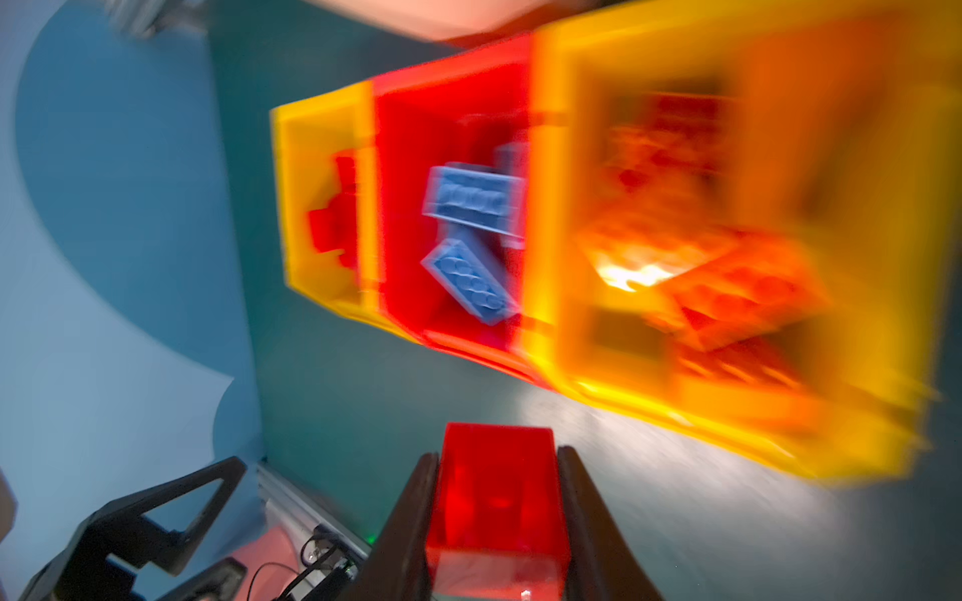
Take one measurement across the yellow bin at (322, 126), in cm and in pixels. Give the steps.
Physical span ≈ 17.5 cm
Opposite edges: (315, 97), (349, 318)
Apparent span = √((349 − 315)² + (318 − 97)²) = 224 px
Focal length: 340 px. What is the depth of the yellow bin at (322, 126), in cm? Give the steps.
Depth = focal length × physical span / apparent span = 340 × 17.5 / 224 = 26.6 cm
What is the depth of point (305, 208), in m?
0.290
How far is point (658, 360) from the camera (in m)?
0.195
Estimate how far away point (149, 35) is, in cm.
47.7
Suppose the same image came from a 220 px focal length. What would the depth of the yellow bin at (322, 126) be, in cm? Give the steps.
Depth = focal length × physical span / apparent span = 220 × 17.5 / 224 = 17.2 cm
